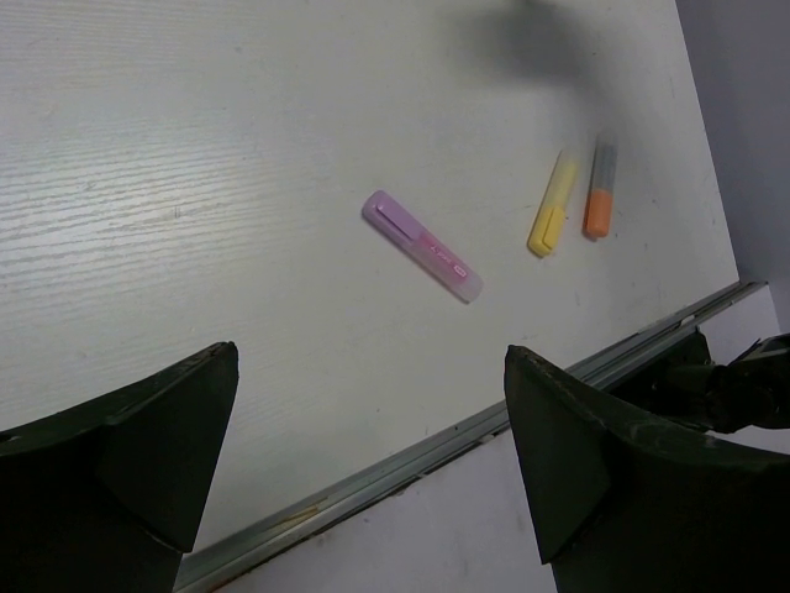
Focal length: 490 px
> After a quarter turn counterclockwise, is the yellow highlighter located at (549,219) below or above the purple highlighter located at (383,210)?
above
> In the image, which direction should the yellow highlighter located at (549,219) be nudged to increase its distance from the purple highlighter located at (383,210), right or left?
right
